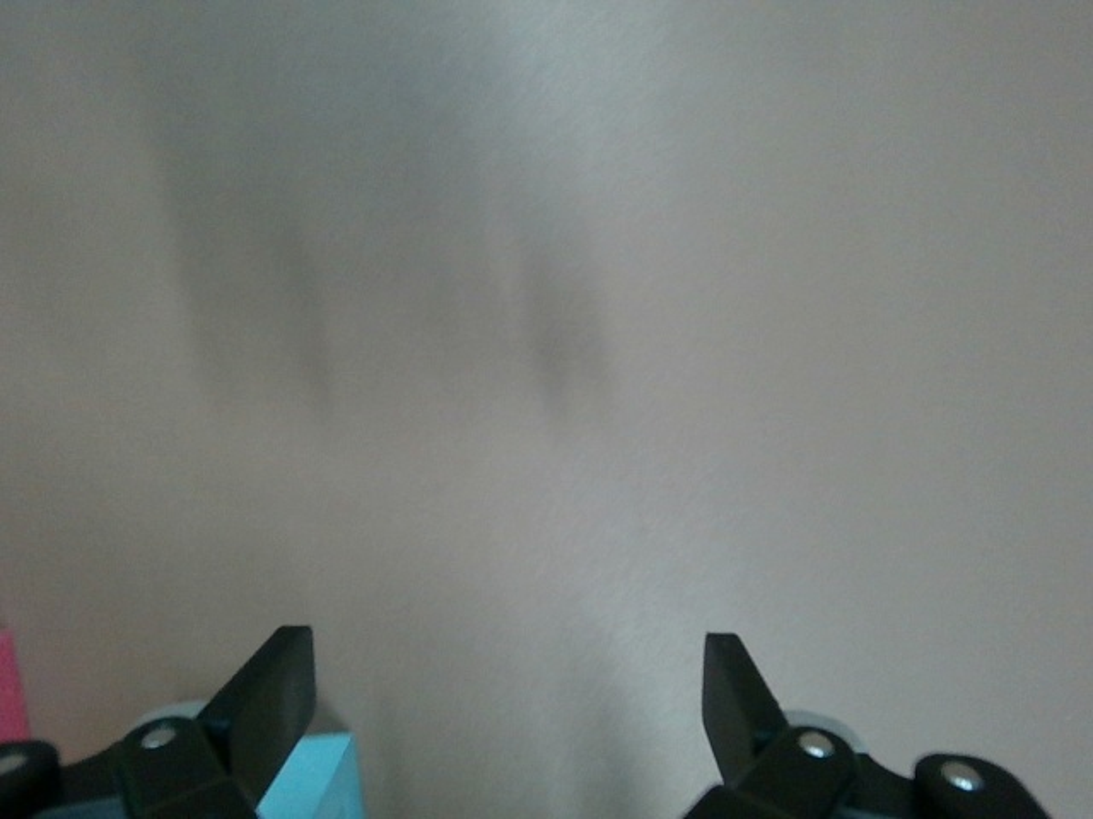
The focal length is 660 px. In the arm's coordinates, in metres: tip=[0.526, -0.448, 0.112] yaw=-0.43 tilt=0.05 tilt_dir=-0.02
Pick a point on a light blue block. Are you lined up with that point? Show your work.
Light blue block: pixel (316, 785)
Where the gripper would land: (516, 544)
Gap right in the image ~ -0.078 m
Gap up in the image ~ -0.083 m
Image right, in the arm's axes = (cos(yaw), sin(yaw)) = (cos(-0.43), sin(-0.43)) = (0.909, -0.417)
Image up, in the arm's axes = (-sin(yaw), cos(yaw)) = (0.417, 0.909)
Move = gap right * image right + gap up * image up = -0.078 * (0.909, -0.417) + (-0.083) * (0.417, 0.909) = (-0.106, -0.043) m
Target = tip + move = (0.526, -0.448) + (-0.106, -0.043) = (0.420, -0.491) m
Distance to move = sqrt((-0.106)**2 + (-0.043)**2) = 0.114 m
Lined up (within 0.02 m)? 0.114 >= 0.02, so no
